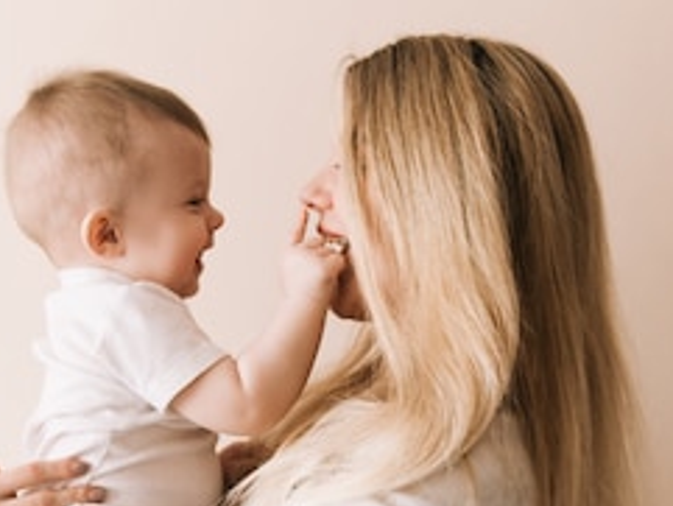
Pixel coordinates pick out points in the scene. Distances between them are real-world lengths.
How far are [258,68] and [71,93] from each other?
22.5 inches

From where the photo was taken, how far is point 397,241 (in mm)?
1527

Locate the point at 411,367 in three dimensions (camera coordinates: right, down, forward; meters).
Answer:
(0.07, 0.10, 1.51)

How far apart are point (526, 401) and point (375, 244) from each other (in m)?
0.21

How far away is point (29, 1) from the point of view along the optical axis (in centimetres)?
217

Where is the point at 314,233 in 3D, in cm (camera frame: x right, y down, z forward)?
(-2, -2, 172)

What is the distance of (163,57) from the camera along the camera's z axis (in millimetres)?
2174

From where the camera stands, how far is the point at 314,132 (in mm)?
2186

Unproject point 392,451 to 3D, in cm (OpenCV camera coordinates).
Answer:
(5, 17, 145)

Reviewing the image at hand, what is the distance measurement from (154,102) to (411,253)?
12.4 inches

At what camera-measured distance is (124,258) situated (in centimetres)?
165

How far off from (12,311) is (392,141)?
0.78 meters

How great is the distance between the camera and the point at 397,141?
5.06 feet

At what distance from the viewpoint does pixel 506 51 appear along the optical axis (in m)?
1.58

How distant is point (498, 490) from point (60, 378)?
44 centimetres

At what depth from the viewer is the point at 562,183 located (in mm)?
1563

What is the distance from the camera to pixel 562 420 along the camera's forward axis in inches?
62.0

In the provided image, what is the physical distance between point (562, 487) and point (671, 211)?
772mm
